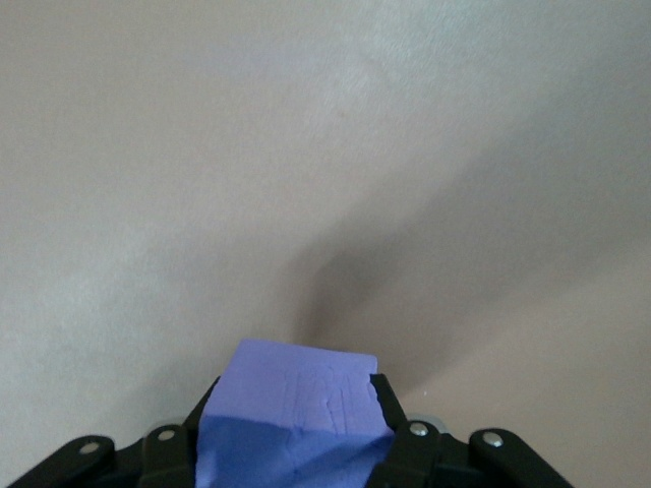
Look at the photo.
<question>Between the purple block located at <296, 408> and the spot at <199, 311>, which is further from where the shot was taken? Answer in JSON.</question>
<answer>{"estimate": "spot at <199, 311>"}</answer>
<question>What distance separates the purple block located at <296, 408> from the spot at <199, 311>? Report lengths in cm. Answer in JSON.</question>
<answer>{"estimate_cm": 9.8}</answer>
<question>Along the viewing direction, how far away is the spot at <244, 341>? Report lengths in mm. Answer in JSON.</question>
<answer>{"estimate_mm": 168}</answer>
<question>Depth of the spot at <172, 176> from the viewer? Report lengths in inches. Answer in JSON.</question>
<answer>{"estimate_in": 7.7}</answer>
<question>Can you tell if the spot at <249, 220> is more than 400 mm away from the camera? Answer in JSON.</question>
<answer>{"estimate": false}</answer>
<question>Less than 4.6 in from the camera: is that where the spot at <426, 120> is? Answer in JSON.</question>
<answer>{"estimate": false}</answer>
